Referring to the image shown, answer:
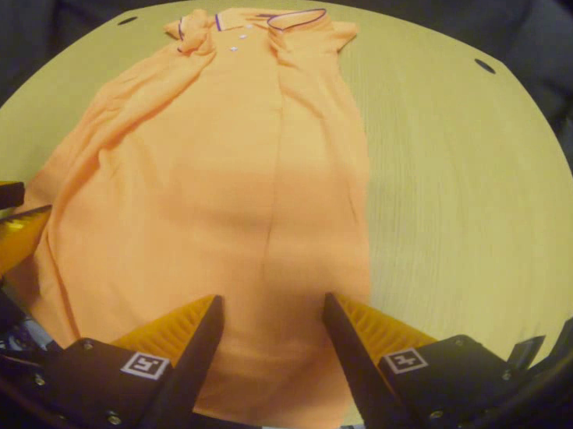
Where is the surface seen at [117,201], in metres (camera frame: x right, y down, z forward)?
(-0.132, -0.009, 0.164)

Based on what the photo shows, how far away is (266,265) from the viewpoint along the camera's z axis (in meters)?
0.157

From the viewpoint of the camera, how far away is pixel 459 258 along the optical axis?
0.541 feet

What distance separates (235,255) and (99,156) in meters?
0.162

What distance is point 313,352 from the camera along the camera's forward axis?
0.453 feet

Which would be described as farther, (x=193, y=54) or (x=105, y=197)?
(x=193, y=54)

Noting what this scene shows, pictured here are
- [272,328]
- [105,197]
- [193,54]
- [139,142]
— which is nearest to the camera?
[272,328]

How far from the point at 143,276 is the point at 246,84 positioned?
22.1cm

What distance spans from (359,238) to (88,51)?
2.033 feet

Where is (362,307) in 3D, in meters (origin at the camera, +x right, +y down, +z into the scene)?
(0.043, 0.060, 0.128)

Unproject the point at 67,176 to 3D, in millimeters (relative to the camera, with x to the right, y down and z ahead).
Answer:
(-201, -35, 162)

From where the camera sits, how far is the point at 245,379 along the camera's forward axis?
128 millimetres

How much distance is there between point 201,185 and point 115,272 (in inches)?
3.87

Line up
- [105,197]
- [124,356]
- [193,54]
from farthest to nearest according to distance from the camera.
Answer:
1. [193,54]
2. [105,197]
3. [124,356]

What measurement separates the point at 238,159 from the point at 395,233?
135 mm

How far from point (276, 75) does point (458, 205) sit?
0.233 meters

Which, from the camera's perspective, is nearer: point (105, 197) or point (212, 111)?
point (105, 197)

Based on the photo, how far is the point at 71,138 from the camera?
7.01 inches

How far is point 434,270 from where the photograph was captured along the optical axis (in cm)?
16.2

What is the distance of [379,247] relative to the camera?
0.168 meters

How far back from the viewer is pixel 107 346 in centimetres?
6.6

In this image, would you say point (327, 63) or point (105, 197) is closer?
point (105, 197)

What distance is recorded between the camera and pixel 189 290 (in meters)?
0.147
